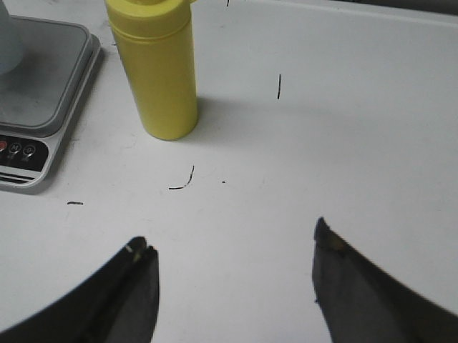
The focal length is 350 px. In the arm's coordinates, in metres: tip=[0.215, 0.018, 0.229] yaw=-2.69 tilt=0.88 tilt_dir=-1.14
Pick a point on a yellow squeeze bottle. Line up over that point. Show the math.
Yellow squeeze bottle: at (152, 30)
Where the gripper would land: (231, 325)
Error right in the image ≈ -0.054 m
Error up in the image ≈ 0.180 m
Image right, in the arm's axes = (cos(yaw), sin(yaw)) = (cos(-2.69), sin(-2.69)) = (-0.900, -0.436)
Image up, in the arm's axes = (-sin(yaw), cos(yaw)) = (0.436, -0.900)
Move = error right * image right + error up * image up = -0.054 * (-0.900, -0.436) + 0.180 * (0.436, -0.900) = (0.127, -0.138) m
Target = tip + move = (0.215, 0.018) + (0.127, -0.138) = (0.342, -0.120) m
Distance to move = sqrt(0.127^2 + (-0.138)^2) = 0.188 m
Already lined up (within 0.02 m)? 0.188 >= 0.02, so no
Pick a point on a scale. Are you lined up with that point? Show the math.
Scale: at (41, 92)
Where the gripper would land: (231, 325)
Error right in the image ≈ -0.190 m
Error up in the image ≈ 0.218 m
Image right, in the arm's axes = (cos(yaw), sin(yaw)) = (cos(-2.69), sin(-2.69)) = (-0.900, -0.436)
Image up, in the arm's axes = (-sin(yaw), cos(yaw)) = (0.436, -0.900)
Move = error right * image right + error up * image up = -0.190 * (-0.900, -0.436) + 0.218 * (0.436, -0.900) = (0.266, -0.113) m
Target = tip + move = (0.215, 0.018) + (0.266, -0.113) = (0.481, -0.095) m
Distance to move = sqrt(0.266^2 + (-0.113)^2) = 0.289 m
Lined up (within 0.02 m)? 0.289 >= 0.02, so no
